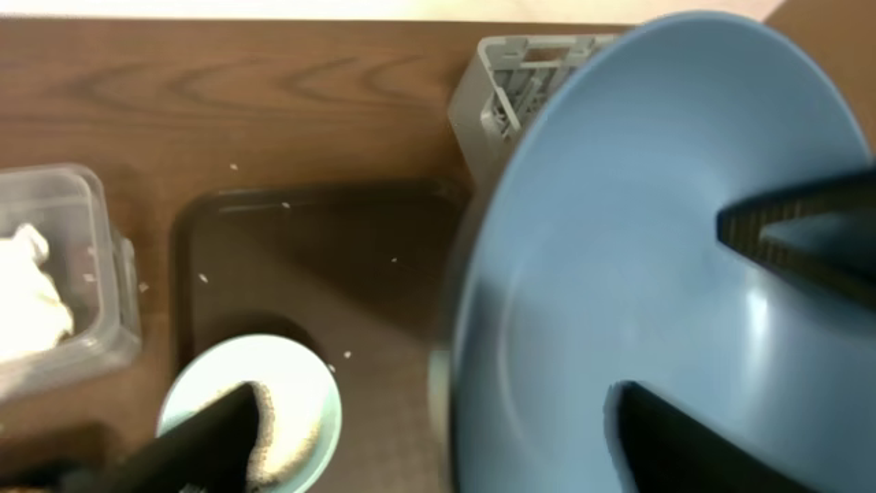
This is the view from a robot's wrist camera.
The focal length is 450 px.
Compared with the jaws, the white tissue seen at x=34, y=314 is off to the left.
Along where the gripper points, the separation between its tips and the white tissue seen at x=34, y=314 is 7.6 inches.
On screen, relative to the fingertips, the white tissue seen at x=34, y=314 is higher.
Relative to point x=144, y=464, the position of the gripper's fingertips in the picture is higher.
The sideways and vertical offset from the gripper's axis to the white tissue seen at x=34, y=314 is 11.6 inches left and 4.4 inches down.
